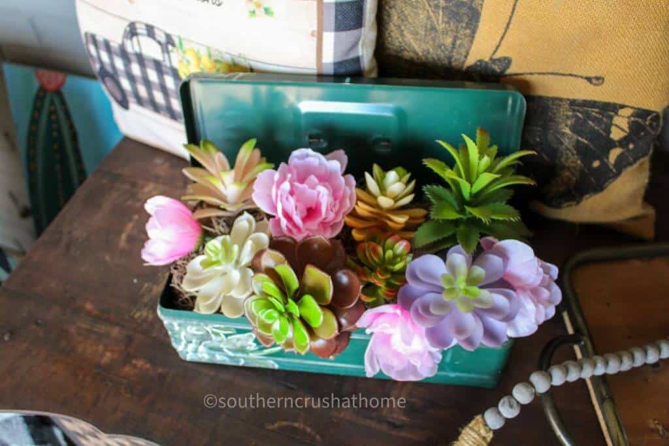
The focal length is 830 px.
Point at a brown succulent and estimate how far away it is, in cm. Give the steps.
Pixel: (304, 296)
Edges: (283, 238), (326, 356)
Apparent size = sqrt((326 - 283)**2 + (356 - 238)**2) = 126 px
Actual size ~ 11.3 cm
Distance from the camera = focal length * actual size / apparent size = 830 * 11.3 / 126 = 74.4 cm
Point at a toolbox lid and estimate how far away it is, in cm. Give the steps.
Pixel: (349, 115)
Edges: (183, 110), (521, 121)
Apparent size = sqrt((521 - 183)**2 + (121 - 110)**2) = 338 px
Actual size ~ 36.6 cm
Distance from the camera = focal length * actual size / apparent size = 830 * 36.6 / 338 = 89.9 cm
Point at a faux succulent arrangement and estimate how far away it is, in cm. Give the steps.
Pixel: (356, 252)
Edges: (148, 232), (556, 272)
Apparent size = sqrt((556 - 148)**2 + (272 - 232)**2) = 410 px
Actual size ~ 38.7 cm
Distance from the camera = focal length * actual size / apparent size = 830 * 38.7 / 410 = 78.3 cm
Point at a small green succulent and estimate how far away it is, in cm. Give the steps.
Pixel: (472, 196)
Edges: (438, 249), (496, 146)
Apparent size = sqrt((496 - 438)**2 + (249 - 146)**2) = 118 px
Actual size ~ 11.3 cm
Distance from the camera = focal length * actual size / apparent size = 830 * 11.3 / 118 = 79.5 cm
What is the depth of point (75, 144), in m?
1.290
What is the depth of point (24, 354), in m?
0.897
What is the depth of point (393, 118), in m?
0.895
